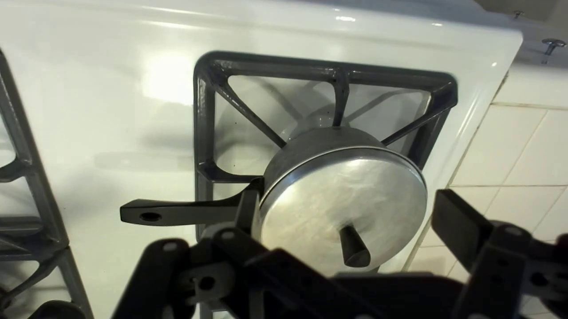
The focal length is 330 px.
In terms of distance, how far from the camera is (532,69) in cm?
34.9

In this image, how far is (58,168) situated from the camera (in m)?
0.319

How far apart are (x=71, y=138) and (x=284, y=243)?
22.1 centimetres

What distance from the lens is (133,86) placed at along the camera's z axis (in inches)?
11.22

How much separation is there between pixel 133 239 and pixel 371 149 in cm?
30.1

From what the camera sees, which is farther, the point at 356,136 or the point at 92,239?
the point at 92,239

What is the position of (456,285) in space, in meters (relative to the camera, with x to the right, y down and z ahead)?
(0.048, 0.035, 0.091)

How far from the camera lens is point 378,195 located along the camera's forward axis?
274 millimetres

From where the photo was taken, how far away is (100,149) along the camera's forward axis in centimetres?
31.5

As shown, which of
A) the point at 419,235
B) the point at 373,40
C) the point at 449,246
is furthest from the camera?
the point at 419,235

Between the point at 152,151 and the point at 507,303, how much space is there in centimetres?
31.5

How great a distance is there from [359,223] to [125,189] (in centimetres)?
24.5

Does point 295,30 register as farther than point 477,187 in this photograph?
No

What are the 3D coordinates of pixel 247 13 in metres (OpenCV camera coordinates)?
(-0.031, -0.120, 0.263)

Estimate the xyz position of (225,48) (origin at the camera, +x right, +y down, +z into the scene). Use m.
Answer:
(-0.052, -0.097, 0.279)

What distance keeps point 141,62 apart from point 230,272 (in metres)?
0.230

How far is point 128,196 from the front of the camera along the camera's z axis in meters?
0.352

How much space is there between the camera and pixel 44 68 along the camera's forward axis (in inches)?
10.40

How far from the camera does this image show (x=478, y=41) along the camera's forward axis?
311 millimetres

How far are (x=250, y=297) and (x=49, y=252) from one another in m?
0.373

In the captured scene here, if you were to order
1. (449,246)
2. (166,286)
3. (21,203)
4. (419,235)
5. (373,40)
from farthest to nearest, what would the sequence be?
1. (419,235)
2. (21,203)
3. (373,40)
4. (449,246)
5. (166,286)

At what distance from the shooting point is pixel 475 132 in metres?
0.384

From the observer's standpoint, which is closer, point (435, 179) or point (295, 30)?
point (295, 30)
